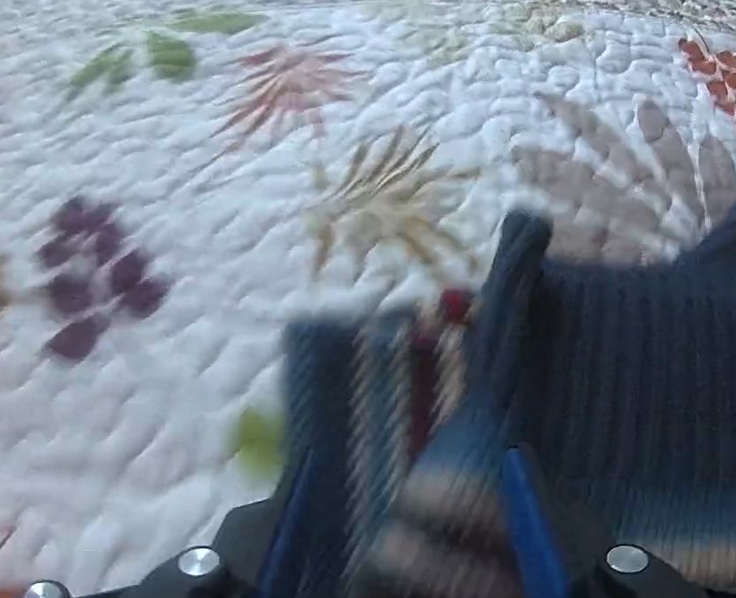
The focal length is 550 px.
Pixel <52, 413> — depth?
0.201 metres.
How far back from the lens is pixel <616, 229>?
0.227 metres.
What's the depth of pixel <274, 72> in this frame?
0.305 metres.
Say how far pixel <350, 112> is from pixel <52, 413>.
0.207 metres.
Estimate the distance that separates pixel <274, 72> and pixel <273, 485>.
0.234 metres.
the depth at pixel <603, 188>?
0.240 metres.
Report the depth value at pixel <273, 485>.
0.188 metres.
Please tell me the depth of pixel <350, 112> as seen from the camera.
0.279 metres.
